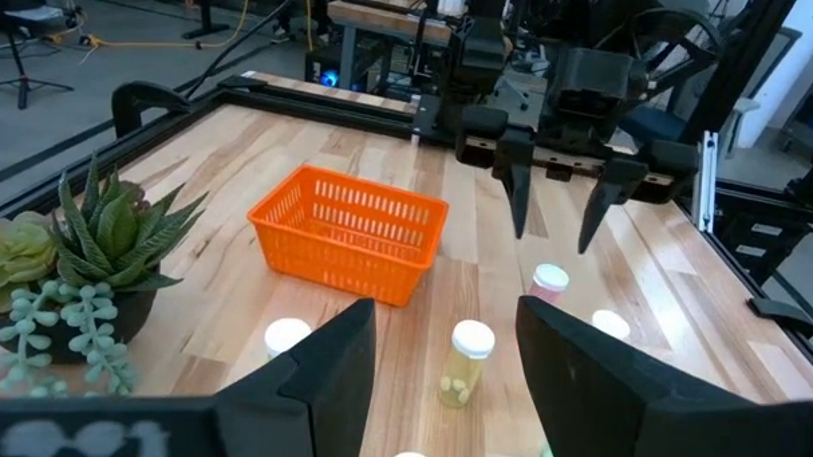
[request] Wiping the photo from its right edge toward its left edge, which gets reached sooner, the potted succulent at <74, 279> or the white cap at <472, 333>?
[reply] the white cap
[request] To separate the plant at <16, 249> from the gripper, is it good advice to move the plant toward the camera image's left?
[reply] yes
[request] From the camera's view, which of right or left makes the statement 'the plant lies to the ___ of the white cap at <472, 333>' untrue?
[reply] right
